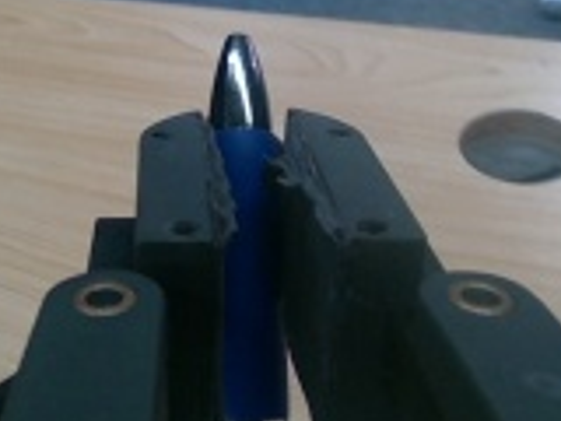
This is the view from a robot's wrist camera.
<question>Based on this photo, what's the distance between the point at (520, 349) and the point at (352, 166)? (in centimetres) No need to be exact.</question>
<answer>Around 3 cm, point to point.</answer>
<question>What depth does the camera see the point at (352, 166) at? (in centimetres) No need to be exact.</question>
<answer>It's 9 cm away.</answer>
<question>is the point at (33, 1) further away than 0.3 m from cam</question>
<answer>yes</answer>
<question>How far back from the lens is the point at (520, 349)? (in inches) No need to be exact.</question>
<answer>3 in from the camera.</answer>
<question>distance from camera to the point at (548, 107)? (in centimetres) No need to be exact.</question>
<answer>It's about 36 cm away.</answer>
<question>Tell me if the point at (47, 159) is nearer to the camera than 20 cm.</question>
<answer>no</answer>
